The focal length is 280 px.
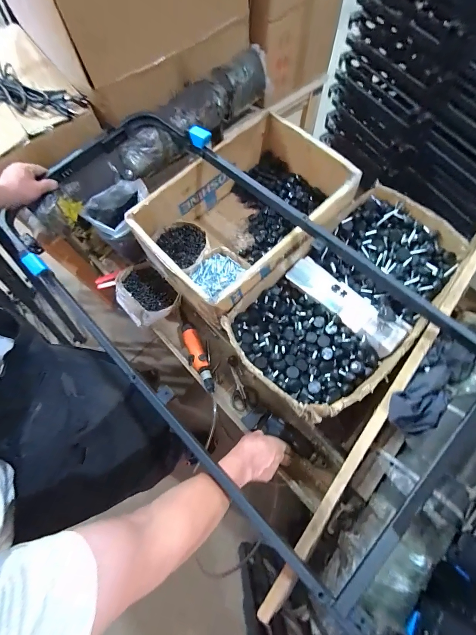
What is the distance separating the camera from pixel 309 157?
0.78 meters

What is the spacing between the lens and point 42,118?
736 millimetres

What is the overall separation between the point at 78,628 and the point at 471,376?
2.162 ft

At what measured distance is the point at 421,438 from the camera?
20.13 inches

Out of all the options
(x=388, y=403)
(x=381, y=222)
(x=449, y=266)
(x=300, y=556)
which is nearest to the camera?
(x=300, y=556)

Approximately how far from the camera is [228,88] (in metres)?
0.88

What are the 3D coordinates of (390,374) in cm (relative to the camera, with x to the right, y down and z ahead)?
(30.8, 11.5, 57.7)

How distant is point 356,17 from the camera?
1.19 metres

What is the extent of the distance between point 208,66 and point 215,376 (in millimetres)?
897

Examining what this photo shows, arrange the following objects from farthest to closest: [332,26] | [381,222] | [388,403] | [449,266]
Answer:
[332,26], [381,222], [449,266], [388,403]

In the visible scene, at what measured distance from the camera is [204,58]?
82.6 centimetres

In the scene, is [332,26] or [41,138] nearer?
[41,138]

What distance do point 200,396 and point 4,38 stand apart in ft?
4.69

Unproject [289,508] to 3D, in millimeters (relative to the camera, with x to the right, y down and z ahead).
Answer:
(207, 770, 1147)

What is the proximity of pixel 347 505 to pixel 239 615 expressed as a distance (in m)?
1.01

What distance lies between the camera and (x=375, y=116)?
1.33 m

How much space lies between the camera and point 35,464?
1.165ft

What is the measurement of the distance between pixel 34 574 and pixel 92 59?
1.27m

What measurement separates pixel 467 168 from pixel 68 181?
52.34 inches

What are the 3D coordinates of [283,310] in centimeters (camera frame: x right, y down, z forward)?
(11.4, -1.8, 70.8)

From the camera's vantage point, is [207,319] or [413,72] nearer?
[207,319]

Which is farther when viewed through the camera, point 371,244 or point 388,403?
point 371,244

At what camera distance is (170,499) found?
0.40 metres
